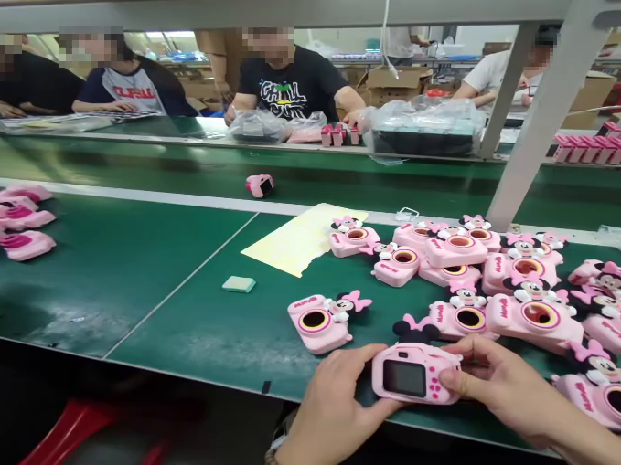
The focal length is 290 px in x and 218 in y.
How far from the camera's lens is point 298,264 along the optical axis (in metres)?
0.53

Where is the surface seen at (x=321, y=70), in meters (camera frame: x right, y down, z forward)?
(0.053, -0.977, 1.307)

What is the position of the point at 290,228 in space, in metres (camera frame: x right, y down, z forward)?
(-0.036, -0.010, 0.627)

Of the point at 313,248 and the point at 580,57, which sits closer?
the point at 580,57

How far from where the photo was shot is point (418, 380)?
279 millimetres

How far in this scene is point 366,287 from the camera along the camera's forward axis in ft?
1.51

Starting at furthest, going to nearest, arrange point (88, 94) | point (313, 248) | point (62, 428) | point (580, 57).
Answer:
point (88, 94) > point (62, 428) > point (313, 248) > point (580, 57)

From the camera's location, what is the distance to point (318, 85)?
1.37m

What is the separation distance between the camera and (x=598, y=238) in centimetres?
45.1

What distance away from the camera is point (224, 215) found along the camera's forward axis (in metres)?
0.73

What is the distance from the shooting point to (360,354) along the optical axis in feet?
1.02

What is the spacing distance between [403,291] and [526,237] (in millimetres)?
222

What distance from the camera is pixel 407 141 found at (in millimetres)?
872

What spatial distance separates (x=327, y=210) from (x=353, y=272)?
0.24m

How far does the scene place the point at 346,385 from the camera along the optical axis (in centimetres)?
28.6

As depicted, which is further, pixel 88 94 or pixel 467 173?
pixel 88 94

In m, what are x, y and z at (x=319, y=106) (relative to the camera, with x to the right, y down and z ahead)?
(0.052, -0.844, 1.454)

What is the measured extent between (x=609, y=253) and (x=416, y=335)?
0.46 m

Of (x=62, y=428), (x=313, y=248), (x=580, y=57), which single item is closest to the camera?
(x=580, y=57)

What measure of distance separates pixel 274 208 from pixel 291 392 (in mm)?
497

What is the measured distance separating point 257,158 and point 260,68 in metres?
0.65

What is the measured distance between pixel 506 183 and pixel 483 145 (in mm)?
462
